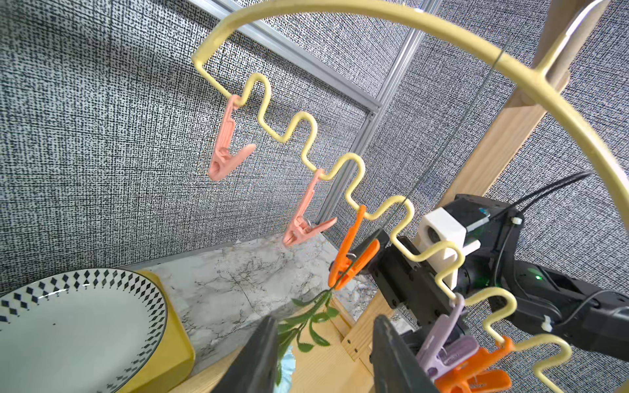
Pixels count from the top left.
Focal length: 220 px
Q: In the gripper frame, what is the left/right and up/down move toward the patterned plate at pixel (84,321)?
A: 35.5 centimeters to the left, 21.0 centimeters down
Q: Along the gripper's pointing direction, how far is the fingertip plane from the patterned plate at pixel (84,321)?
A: 15.4 centimeters
